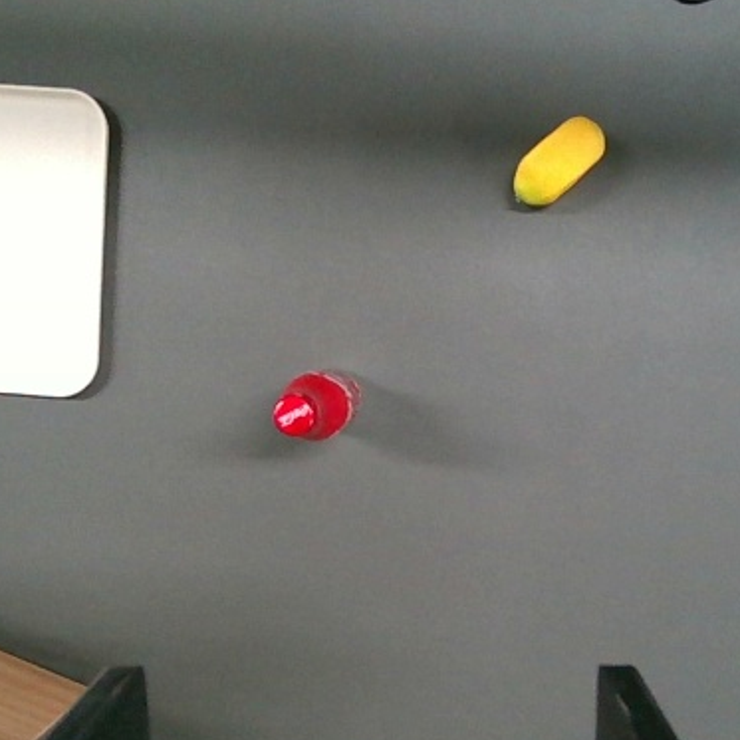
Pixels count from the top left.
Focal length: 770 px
[request] How far are the tips of the gripper jaws from the bottle at (310, 409)? (in centimeters)
[reply] 35.2
